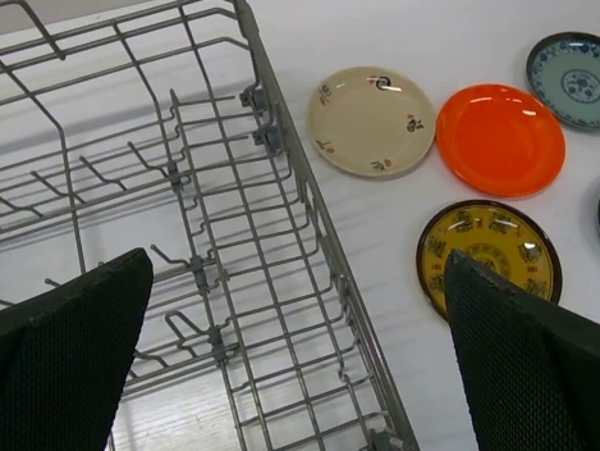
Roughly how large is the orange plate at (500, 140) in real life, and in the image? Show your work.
Real span ≈ 14.9 cm
Opposite edges: (441, 110), (559, 169)
Span in the image = √((559 − 441)² + (169 − 110)²) = 132 px
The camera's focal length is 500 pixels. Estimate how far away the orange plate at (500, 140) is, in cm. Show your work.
Distance = focal length × real span ÷ span in the image = 500 × 14.9 ÷ 132 = 56.4 cm
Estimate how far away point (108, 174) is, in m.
0.562
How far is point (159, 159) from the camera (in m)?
0.571
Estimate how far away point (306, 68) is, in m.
0.634
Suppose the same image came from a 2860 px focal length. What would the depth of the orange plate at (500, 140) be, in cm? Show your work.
Distance = focal length × real span ÷ span in the image = 2860 × 14.9 ÷ 132 = 322.8 cm
